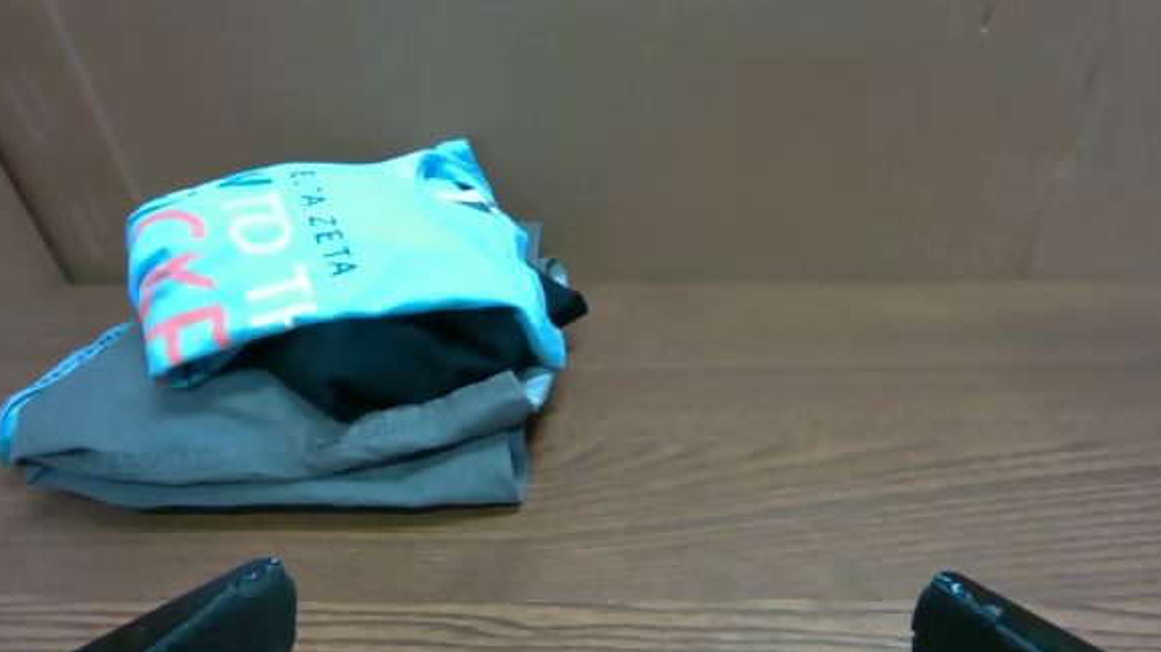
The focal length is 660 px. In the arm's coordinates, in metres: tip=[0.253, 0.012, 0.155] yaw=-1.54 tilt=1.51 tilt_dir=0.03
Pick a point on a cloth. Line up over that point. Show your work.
Cloth: at (291, 245)
Where the gripper would land: below the picture
Gap right in the picture ≈ -0.176 m
Gap up in the picture ≈ 0.282 m
Picture right, in the arm's axes = (cos(yaw), sin(yaw)) = (cos(-1.54), sin(-1.54)) = (0.031, -1.000)
Picture up, in the arm's axes = (-sin(yaw), cos(yaw)) = (1.000, 0.031)
Move = gap right × picture right + gap up × picture up = -0.176 × (0.031, -1.000) + 0.282 × (1.000, 0.031) = (0.277, 0.185) m
Goal = tip + move = (0.253, 0.012) + (0.277, 0.185) = (0.530, 0.197) m
Distance to move = √(0.277² + 0.185²) = 0.333 m
Already lined up (within 0.02 m)? 0.333 ≥ 0.02, so no
